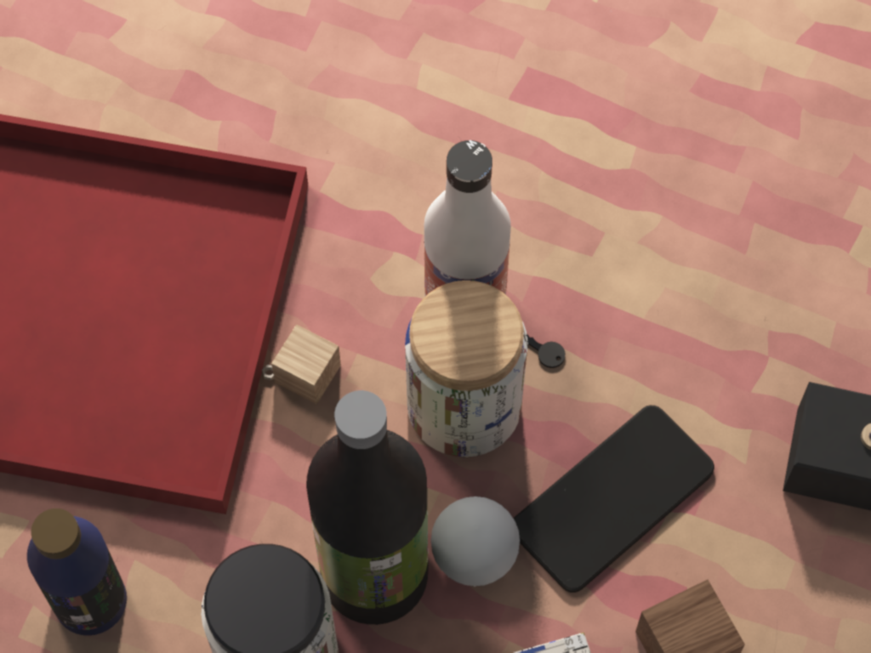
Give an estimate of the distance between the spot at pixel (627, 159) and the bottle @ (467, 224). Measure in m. ~0.26 m
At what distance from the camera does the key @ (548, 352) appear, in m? ~1.55 m
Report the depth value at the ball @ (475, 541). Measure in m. ~1.43 m
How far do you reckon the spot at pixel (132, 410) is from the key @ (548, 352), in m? ~0.31 m
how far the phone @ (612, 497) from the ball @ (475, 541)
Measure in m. ~0.12 m
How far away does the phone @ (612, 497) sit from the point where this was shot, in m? ~1.50 m
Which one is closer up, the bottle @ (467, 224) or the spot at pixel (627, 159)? the bottle @ (467, 224)
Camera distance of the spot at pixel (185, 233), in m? ~1.59 m
